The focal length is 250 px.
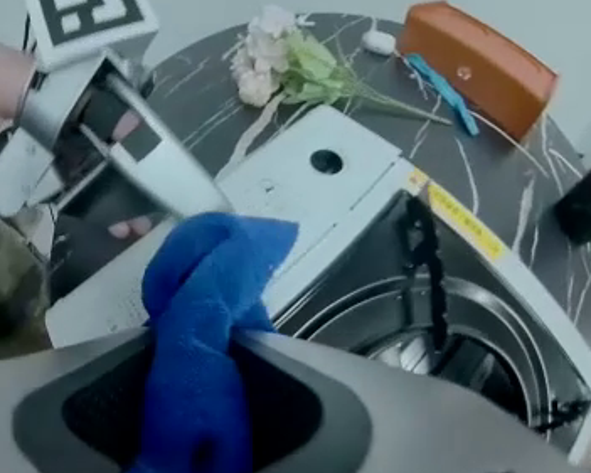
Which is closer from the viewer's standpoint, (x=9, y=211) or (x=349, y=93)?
(x=9, y=211)

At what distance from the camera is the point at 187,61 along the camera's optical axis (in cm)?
35.2

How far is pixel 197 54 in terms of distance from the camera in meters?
0.362

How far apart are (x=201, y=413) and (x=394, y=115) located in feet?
1.200

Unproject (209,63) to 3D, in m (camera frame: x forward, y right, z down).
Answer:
(0.350, -0.124, -0.290)

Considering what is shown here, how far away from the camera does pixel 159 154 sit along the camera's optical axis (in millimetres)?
112

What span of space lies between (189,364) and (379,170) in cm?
15.5

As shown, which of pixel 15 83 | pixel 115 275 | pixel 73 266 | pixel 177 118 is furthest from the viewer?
pixel 177 118

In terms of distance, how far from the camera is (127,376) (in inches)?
2.68

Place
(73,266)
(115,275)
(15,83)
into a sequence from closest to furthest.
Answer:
(15,83) < (115,275) < (73,266)

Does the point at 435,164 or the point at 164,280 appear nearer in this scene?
the point at 164,280

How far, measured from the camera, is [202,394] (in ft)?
0.259

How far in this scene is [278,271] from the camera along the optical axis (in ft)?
0.450

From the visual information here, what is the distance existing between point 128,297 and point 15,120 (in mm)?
119

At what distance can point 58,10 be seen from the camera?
0.191 ft

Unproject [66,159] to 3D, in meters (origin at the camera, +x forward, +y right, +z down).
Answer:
(0.106, -0.134, -0.046)

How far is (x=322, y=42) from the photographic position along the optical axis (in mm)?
391

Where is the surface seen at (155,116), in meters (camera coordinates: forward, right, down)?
(0.107, -0.068, -0.062)

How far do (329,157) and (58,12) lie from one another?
7.30 inches

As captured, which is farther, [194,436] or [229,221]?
[229,221]

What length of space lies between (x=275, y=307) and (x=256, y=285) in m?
0.025

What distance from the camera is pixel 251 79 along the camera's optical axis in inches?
10.95

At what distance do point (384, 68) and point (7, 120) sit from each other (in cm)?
47.1
